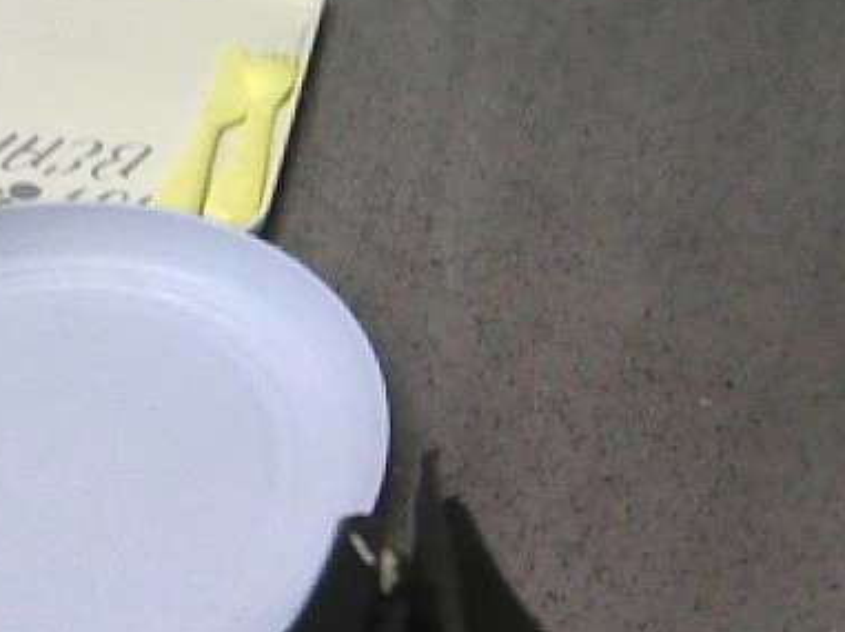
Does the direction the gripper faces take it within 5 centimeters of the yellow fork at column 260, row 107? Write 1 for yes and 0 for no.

0

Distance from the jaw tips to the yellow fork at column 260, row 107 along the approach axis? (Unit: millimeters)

Roughly 423 millimeters.

